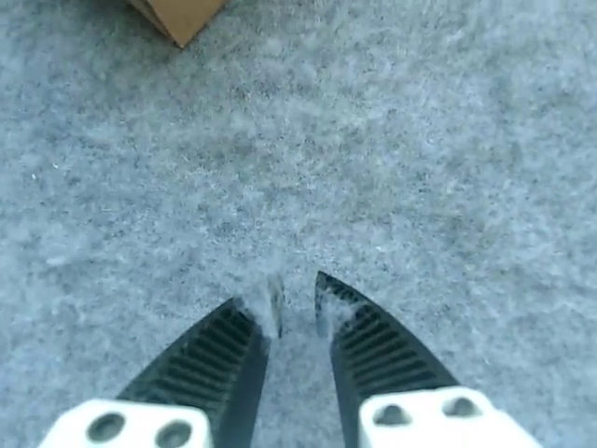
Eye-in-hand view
Checking the spot at pixel column 380, row 354 against the grey carpet at column 420, row 140, the one with less depth is the spot at pixel column 380, row 354.
The distance from the spot at pixel column 376, row 78 to the grey carpet at column 420, row 140 is 0.025 metres.
In the real scene, the spot at pixel column 416, row 193 and the spot at pixel column 97, row 121 are separated by 0.111 metres, point to point.
The distance of the spot at pixel column 284, row 357 from the spot at pixel column 517, row 25 is about 0.129 metres.
The distance from the camera to the spot at pixel column 10, row 154 comes out to 0.148 metres.
From the viewpoint of this photo, the spot at pixel column 376, row 78 is 0.138 metres away.
